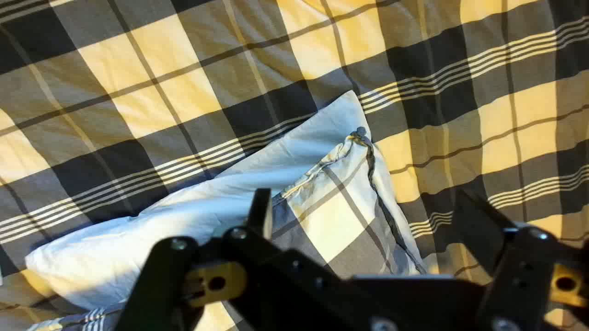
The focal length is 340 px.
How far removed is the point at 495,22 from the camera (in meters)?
0.581

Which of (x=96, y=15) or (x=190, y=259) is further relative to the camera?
(x=96, y=15)

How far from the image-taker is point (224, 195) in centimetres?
60.5

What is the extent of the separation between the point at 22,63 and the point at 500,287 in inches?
25.71

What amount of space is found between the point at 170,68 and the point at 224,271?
501 mm

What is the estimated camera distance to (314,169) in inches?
19.64

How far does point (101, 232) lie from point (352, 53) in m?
0.541

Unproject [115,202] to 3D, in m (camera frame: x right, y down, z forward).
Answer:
(-0.335, 0.066, 0.622)

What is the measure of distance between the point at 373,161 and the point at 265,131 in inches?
7.96

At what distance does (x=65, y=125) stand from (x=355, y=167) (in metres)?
0.476

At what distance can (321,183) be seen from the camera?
0.482 metres

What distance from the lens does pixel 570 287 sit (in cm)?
11.2

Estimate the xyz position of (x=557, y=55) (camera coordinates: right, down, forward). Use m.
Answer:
(0.474, -0.203, 0.615)

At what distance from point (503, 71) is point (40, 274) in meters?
0.911

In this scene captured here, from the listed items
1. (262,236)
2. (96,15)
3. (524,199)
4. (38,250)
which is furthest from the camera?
(524,199)

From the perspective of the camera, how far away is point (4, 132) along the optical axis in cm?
54.5

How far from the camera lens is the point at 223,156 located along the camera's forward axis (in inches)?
24.38

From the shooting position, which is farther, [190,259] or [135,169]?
[135,169]

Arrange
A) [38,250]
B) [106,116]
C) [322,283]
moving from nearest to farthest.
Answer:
[322,283] → [106,116] → [38,250]

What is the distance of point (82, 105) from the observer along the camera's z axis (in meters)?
0.546

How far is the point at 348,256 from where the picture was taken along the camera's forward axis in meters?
0.486

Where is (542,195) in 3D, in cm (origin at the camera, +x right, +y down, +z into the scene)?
(53.4, 6.2, 73.6)

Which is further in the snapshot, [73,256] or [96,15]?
[73,256]
